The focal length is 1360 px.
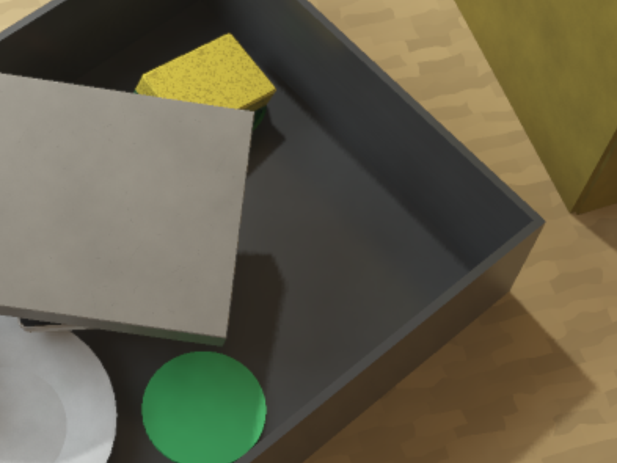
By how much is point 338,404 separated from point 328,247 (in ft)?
0.628

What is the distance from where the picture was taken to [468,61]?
4.123 ft

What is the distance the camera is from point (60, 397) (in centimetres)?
105.1

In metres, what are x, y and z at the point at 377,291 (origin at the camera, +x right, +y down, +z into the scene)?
(0.057, 0.049, 1.130)

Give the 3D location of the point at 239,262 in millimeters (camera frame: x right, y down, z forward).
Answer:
(-58, 26, 1130)

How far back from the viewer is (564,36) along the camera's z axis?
1108 mm

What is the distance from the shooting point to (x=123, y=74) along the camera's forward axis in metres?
1.209

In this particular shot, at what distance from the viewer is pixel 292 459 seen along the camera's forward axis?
1.019 m

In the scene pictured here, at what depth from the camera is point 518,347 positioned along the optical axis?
3.682 feet

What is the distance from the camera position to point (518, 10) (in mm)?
1170

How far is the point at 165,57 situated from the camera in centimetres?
122.2
